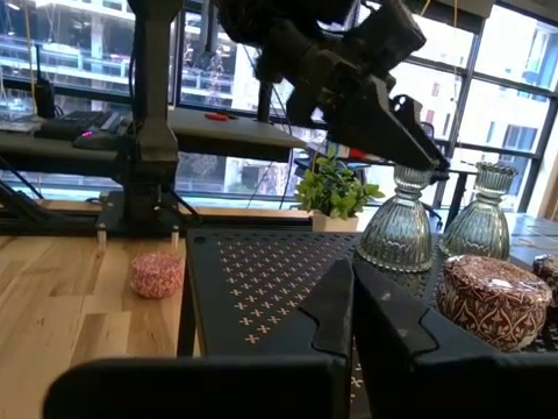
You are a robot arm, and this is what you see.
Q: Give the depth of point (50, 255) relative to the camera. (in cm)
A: 56.4
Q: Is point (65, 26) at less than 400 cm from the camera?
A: yes
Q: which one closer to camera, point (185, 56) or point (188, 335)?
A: point (188, 335)
